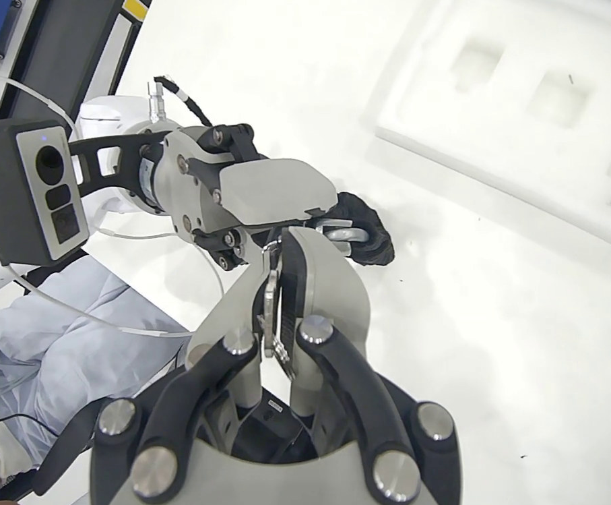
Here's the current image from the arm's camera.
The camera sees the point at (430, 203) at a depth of 0.400 m.
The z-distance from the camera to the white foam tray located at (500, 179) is 0.344 m.
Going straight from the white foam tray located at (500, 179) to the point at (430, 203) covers 0.081 m.
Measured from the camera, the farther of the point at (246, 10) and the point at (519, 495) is the point at (246, 10).
